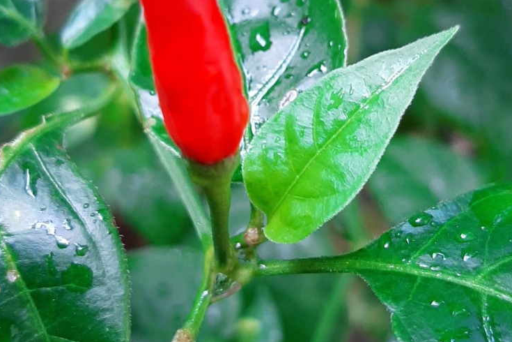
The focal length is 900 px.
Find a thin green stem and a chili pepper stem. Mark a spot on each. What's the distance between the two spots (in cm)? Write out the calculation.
Thin green stem: at (197, 308), depth ≈ 9.8 cm
Chili pepper stem: at (218, 205), depth ≈ 9.8 cm
Gap in the image plane ≈ 1.1 cm
Depth gap = 9.8 − 9.8 = 0.0 cm
Distance = √(gap in the image plane² + depth gap²) = √(1.1² + 0.0²) = 1.1 cm
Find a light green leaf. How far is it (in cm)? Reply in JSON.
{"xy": [332, 138], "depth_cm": 9.8}
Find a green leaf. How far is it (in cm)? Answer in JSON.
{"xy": [260, 12], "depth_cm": 11.7}
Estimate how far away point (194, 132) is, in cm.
9.2
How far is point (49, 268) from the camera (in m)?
0.098
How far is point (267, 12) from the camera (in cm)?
11.7
